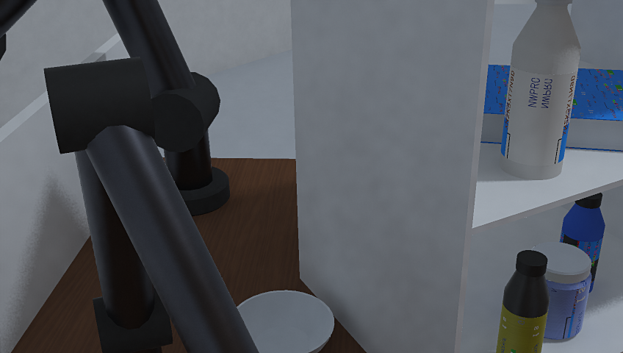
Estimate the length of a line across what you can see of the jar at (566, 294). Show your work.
True size ≈ 10.8 cm
Edge pixels: (559, 243), (572, 336)
Size in the image = √((572 − 559)² + (336 − 243)²) = 94 px
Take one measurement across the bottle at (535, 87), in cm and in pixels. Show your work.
True size ≈ 5.8 cm
Edge pixels: (508, 85), (574, 92)
Size in the image = √((574 − 508)² + (92 − 85)²) = 66 px
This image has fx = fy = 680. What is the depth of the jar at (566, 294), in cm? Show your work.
Distance = focal length × true size / size in the image = 680 × 10.8 / 94 = 78.1 cm
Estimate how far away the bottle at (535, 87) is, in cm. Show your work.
Distance = focal length × true size / size in the image = 680 × 5.8 / 66 = 59.8 cm
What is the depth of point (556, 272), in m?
0.76
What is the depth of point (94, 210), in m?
0.54
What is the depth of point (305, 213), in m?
0.86
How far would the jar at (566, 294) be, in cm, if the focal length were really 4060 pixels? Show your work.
Distance = focal length × true size / size in the image = 4060 × 10.8 / 94 = 466.5 cm
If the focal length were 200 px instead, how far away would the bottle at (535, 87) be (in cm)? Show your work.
Distance = focal length × true size / size in the image = 200 × 5.8 / 66 = 17.6 cm
